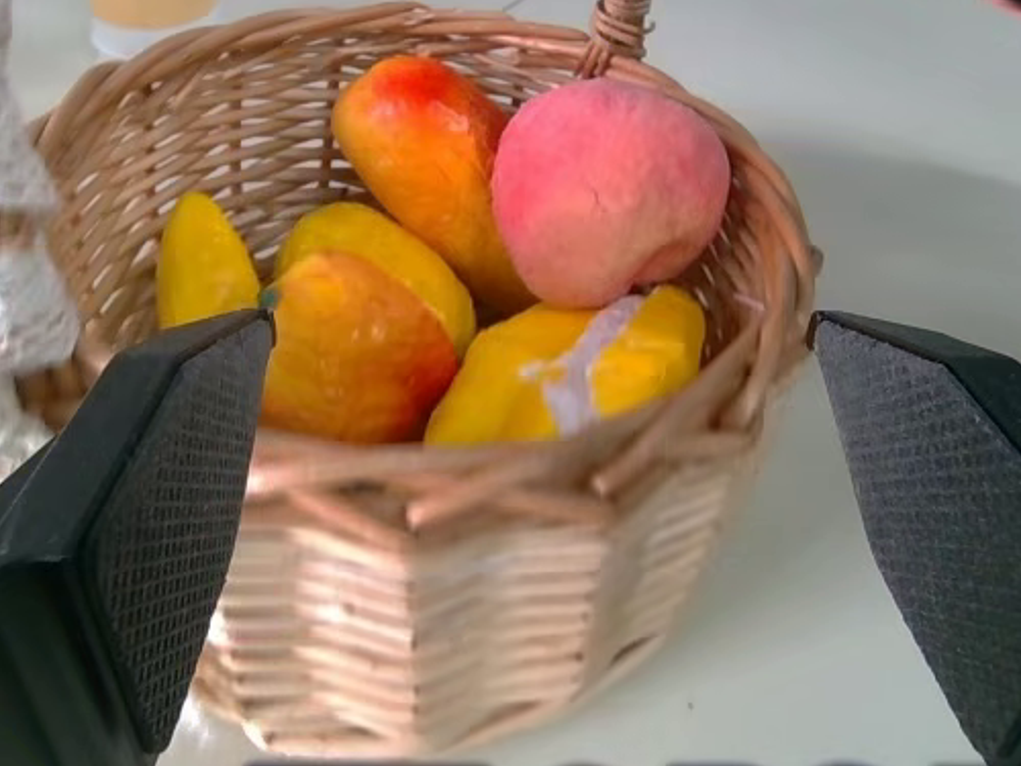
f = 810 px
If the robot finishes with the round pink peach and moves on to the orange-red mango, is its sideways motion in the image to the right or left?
Left.
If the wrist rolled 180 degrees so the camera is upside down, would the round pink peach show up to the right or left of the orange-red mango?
Left.
